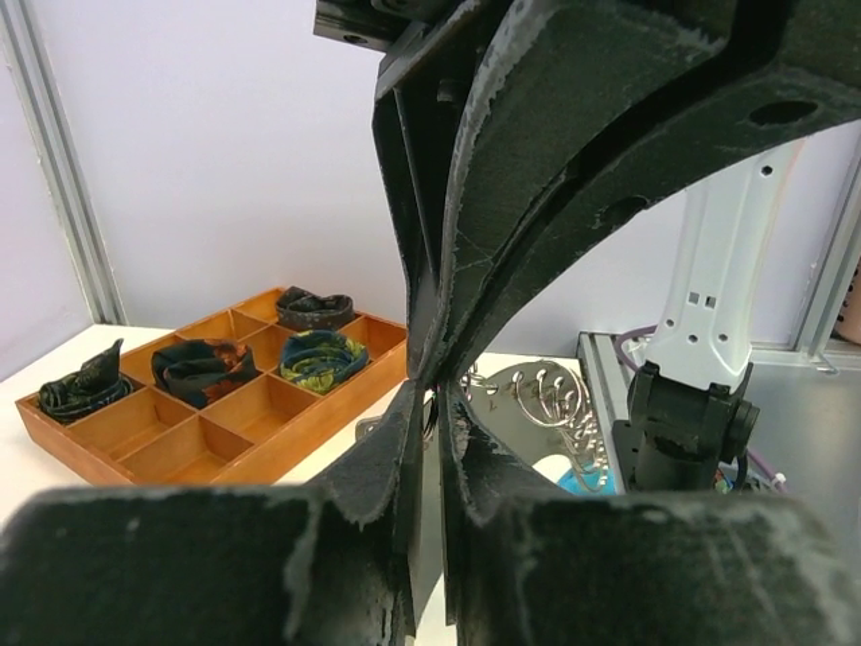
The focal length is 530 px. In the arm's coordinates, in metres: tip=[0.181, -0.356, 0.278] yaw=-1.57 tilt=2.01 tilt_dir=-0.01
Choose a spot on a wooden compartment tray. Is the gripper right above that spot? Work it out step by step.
Wooden compartment tray: at (156, 443)
Where the gripper would land: (430, 389)
Error right in the image ≈ -0.255 m
Error up in the image ≈ 0.252 m (as if seen from straight overhead; perspective puts the point's pixel below the landing spot)
Image right, in the arm's axes = (cos(yaw), sin(yaw)) = (cos(-1.57), sin(-1.57)) = (0.001, -1.000)
Image up, in the arm's axes = (-sin(yaw), cos(yaw)) = (1.000, 0.001)
Move = error right * image right + error up * image up = -0.255 * (0.001, -1.000) + 0.252 * (1.000, 0.001) = (0.252, 0.255) m
New position = tip + move = (0.181, -0.356) + (0.252, 0.255) = (0.433, -0.101) m
Length of the move = sqrt(0.252^2 + 0.255^2) = 0.359 m
Lined up (within 0.02 m)? 0.359 >= 0.02, so no
